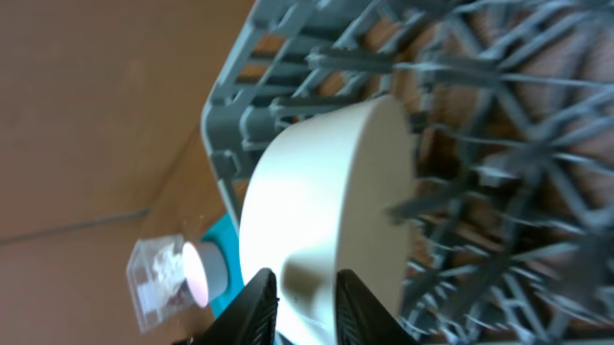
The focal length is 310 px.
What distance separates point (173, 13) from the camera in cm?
32.7

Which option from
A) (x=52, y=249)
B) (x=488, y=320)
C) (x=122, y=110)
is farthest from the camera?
(x=52, y=249)

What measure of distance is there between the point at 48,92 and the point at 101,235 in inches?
33.95

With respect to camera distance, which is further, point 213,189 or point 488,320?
point 213,189

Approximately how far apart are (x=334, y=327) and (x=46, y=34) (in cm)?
37.6

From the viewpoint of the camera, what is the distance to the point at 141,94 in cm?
43.5

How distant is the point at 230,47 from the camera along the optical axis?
410 millimetres

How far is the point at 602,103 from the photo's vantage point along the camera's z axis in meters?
0.15

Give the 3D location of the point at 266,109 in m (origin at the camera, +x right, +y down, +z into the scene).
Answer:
(-0.040, -0.065, 0.328)

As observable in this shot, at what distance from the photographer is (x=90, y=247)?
103.9 centimetres

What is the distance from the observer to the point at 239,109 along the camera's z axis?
309 millimetres

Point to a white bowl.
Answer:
[326, 192]

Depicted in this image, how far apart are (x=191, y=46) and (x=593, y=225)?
0.41 meters

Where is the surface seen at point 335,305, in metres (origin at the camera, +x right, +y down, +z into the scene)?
(0.009, 0.038, 0.088)

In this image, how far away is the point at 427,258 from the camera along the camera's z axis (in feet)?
0.79

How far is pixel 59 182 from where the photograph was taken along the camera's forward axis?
1.972 feet

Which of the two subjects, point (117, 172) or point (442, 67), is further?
point (117, 172)

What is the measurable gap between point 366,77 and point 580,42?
0.14 meters
